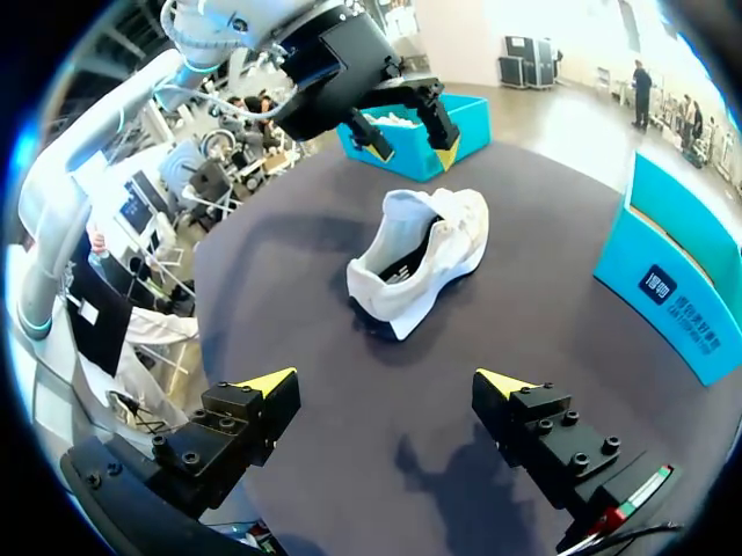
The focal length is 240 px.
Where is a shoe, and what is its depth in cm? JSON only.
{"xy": [449, 238], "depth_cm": 29.9}
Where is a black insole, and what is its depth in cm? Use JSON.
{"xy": [406, 266], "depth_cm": 34.9}
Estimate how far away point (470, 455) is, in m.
0.220
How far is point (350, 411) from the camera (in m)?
0.289
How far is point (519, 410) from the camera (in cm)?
6.7
